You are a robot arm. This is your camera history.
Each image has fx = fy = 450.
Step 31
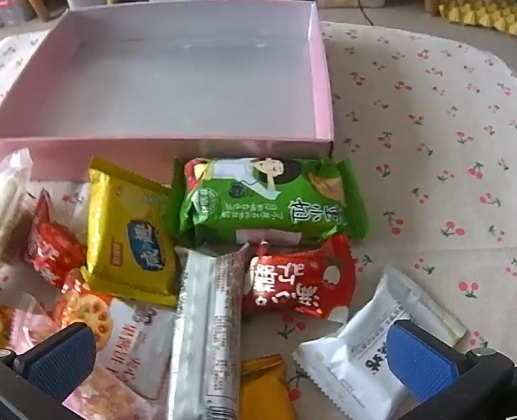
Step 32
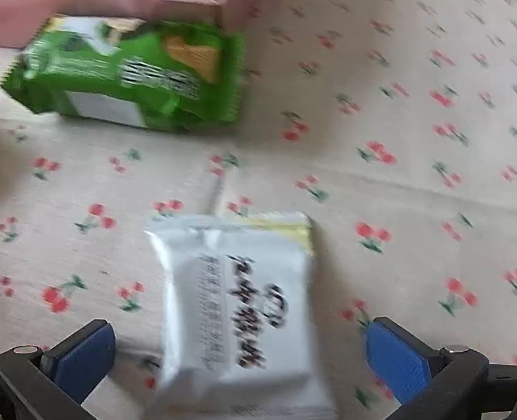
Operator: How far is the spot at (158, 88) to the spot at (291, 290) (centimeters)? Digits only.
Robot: 9.8
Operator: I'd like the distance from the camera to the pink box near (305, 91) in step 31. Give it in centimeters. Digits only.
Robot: 37.5
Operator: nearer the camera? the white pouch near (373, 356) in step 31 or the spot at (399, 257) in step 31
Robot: white pouch near (373, 356) in step 31
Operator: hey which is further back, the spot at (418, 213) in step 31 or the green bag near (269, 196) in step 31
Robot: spot at (418, 213) in step 31
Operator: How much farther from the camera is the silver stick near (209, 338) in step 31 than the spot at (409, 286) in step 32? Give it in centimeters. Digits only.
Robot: 4.5
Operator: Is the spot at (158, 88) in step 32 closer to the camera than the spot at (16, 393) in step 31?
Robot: No
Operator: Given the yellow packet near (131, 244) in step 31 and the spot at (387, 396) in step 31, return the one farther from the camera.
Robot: yellow packet near (131, 244) in step 31
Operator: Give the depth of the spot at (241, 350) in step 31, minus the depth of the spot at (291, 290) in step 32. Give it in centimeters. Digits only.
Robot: 6.3
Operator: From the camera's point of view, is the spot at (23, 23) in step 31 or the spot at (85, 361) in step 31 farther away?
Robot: spot at (23, 23) in step 31
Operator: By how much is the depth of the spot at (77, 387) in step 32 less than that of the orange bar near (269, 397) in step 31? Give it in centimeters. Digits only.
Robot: 11.7
